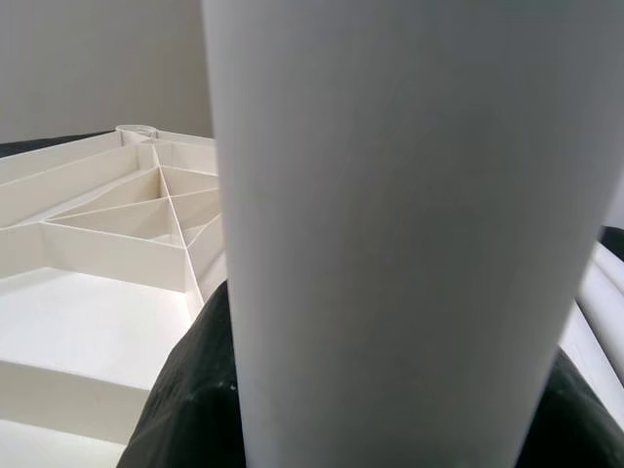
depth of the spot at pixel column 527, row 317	2 inches
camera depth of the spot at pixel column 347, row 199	2 inches
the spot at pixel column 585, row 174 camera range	2 inches
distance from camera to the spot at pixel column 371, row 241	2 inches
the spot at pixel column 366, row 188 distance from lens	2 inches
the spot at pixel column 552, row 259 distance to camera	2 inches
